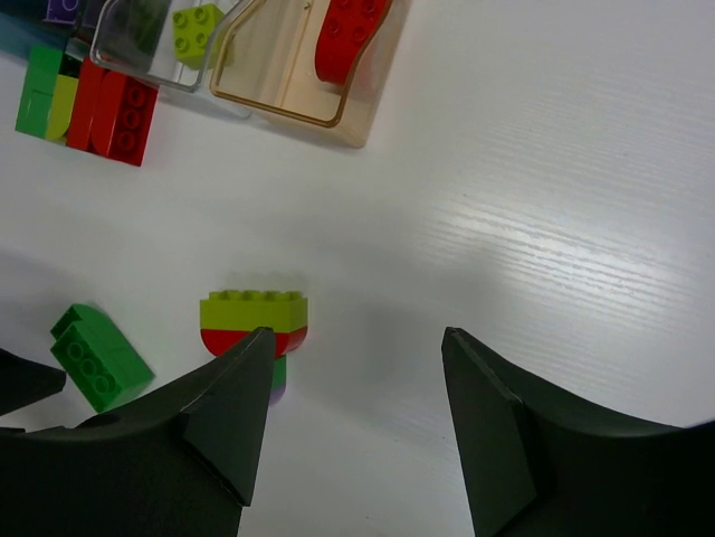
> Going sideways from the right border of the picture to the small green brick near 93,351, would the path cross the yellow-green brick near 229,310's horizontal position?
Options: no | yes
yes
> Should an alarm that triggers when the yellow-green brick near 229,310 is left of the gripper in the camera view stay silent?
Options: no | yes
no
